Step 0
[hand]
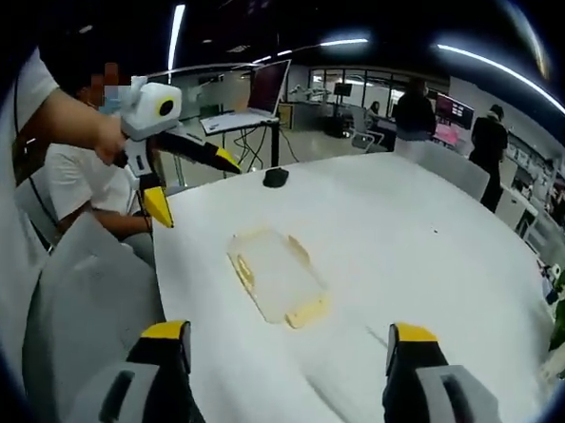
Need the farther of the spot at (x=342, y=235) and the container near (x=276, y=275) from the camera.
The spot at (x=342, y=235).
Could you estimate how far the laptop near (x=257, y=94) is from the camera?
~0.789m.
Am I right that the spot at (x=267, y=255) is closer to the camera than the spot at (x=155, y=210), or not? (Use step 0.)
No.
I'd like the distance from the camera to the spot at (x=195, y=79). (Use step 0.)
~4.259m.
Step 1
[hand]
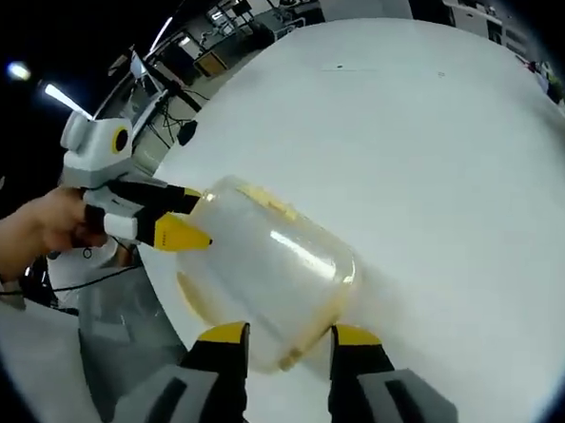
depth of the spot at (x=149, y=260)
~0.376m.
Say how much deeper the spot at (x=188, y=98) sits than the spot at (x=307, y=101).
~0.461m.
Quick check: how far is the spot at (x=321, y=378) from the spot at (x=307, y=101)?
~0.406m.
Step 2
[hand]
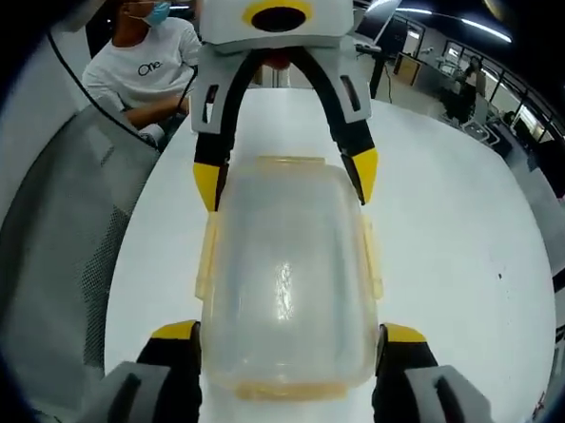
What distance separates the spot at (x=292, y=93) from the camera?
~0.430m.
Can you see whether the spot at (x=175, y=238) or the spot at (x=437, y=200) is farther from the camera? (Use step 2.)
The spot at (x=437, y=200).
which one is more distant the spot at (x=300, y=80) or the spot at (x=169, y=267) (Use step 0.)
The spot at (x=300, y=80).
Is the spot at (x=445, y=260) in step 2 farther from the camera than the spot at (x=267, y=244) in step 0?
No.
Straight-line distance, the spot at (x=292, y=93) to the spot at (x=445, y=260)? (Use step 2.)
~0.464m.
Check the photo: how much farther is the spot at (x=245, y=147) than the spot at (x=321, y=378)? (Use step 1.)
~0.207m.
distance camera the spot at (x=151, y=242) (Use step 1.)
~0.140m.
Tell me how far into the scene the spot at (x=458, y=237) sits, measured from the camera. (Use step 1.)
~0.134m.
